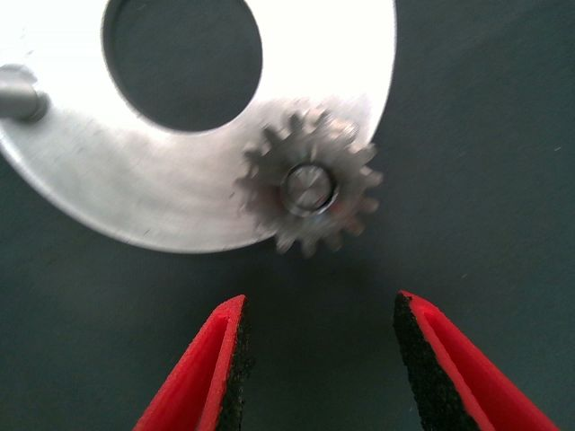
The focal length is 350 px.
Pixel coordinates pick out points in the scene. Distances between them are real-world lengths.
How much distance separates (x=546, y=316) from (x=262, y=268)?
0.439 feet

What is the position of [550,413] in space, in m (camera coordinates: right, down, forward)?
(0.133, 0.099, 0.176)

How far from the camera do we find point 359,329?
0.152 metres

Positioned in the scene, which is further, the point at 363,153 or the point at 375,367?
the point at 375,367

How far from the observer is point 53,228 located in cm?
12.9

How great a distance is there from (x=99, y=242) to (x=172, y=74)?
6.9cm

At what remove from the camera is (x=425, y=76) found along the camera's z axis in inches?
4.86

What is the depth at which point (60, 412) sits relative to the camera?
0.152 meters

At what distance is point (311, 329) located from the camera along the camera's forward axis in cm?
15.1

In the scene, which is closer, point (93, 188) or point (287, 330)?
point (93, 188)

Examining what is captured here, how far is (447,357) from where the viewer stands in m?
0.070

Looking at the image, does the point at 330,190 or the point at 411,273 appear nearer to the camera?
the point at 330,190

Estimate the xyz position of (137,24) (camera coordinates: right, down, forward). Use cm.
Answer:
(-5.0, -6.4, 11.2)

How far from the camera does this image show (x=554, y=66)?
126 millimetres

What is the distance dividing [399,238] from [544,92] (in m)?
0.076

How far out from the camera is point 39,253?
0.430ft

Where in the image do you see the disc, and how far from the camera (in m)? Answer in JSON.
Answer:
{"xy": [181, 201], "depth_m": 0.129}

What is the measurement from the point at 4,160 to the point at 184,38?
0.076 m
